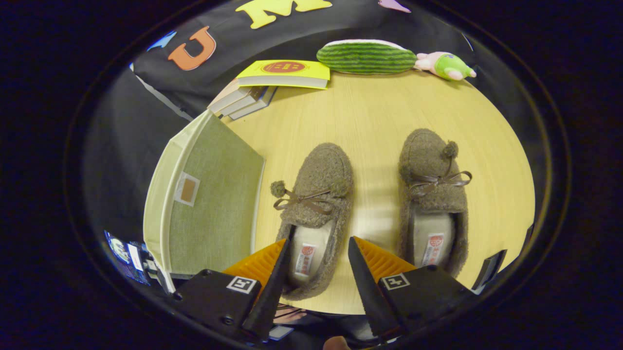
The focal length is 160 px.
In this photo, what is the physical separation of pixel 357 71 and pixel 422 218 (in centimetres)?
45.7

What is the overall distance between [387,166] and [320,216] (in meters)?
0.15

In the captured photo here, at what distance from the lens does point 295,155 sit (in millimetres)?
322

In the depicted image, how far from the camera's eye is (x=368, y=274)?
8.1cm

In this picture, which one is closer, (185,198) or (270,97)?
(185,198)

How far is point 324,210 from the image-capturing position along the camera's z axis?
0.16m

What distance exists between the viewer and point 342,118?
31.6 centimetres

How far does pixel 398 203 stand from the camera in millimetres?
213

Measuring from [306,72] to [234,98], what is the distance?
9.30 inches

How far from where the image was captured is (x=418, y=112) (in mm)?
254

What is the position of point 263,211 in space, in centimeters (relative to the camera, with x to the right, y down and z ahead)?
(-10.7, 6.8, 29.6)

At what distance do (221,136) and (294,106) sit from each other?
25.2 centimetres

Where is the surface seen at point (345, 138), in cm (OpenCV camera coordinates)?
(5.4, -9.5, 29.3)

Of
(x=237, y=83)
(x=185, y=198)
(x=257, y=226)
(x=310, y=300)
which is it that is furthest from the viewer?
(x=237, y=83)

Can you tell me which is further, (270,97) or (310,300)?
(270,97)

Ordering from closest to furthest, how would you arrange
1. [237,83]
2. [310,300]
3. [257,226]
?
[310,300] < [257,226] < [237,83]

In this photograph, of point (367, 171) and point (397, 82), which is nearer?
point (367, 171)

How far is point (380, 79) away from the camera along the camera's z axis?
32.8 centimetres

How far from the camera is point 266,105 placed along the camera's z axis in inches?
17.65

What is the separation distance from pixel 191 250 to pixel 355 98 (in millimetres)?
461

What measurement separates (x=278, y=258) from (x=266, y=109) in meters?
0.49

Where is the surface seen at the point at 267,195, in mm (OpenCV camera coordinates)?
(-98, 33, 305)

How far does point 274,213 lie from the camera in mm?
284
